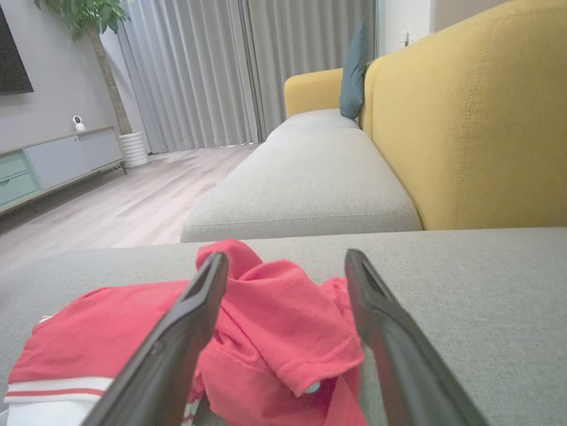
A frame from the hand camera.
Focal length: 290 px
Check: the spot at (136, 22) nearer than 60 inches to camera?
No.
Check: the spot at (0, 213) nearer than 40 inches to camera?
No.
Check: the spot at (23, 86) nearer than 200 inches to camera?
Yes.
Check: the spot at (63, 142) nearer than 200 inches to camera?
Yes.
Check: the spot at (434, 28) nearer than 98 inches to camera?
Yes.
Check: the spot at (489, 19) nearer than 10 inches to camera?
No.
